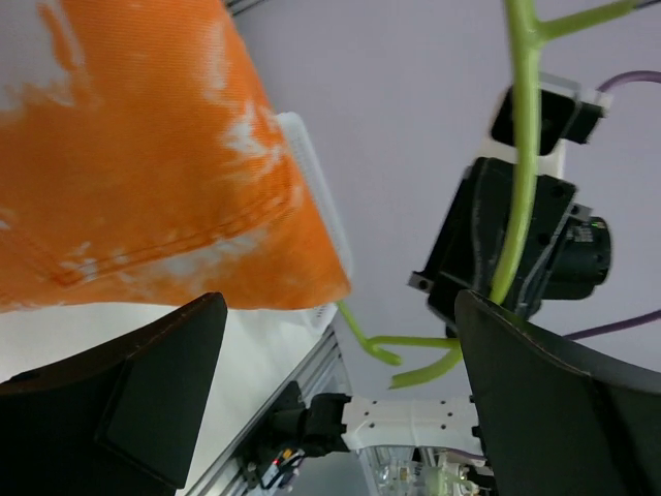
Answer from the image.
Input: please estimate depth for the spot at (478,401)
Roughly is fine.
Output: 124 mm.
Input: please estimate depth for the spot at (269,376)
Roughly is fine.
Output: 704 mm.
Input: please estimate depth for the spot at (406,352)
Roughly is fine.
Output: 902 mm.
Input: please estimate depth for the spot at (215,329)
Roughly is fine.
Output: 138 mm.
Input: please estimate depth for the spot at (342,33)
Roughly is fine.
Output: 781 mm.
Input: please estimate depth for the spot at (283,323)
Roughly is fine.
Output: 775 mm.
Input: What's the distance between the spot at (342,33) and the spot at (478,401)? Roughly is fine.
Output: 806 mm.
